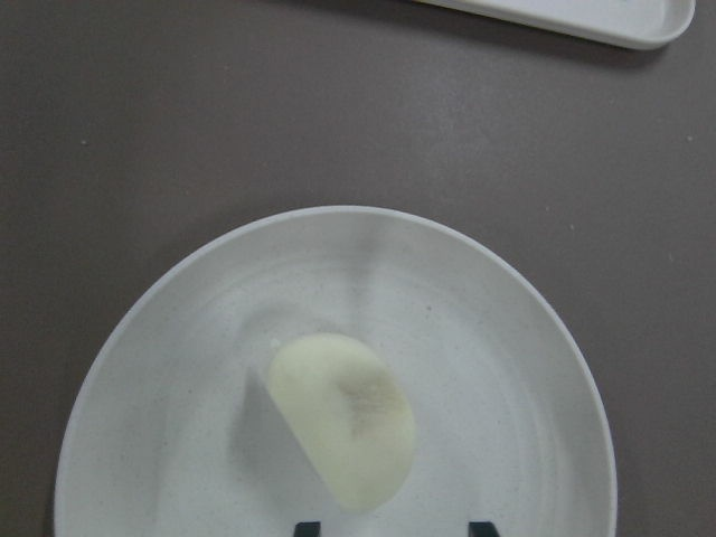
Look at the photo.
- Which object lies further away from the lens, point (120, 450) or point (395, 403)?
= point (395, 403)
- Which object lies further away from the lens, point (488, 333) or point (632, 169)?
= point (632, 169)
- Which object lies further away from the lens, point (156, 245) or point (693, 144)?
= point (693, 144)
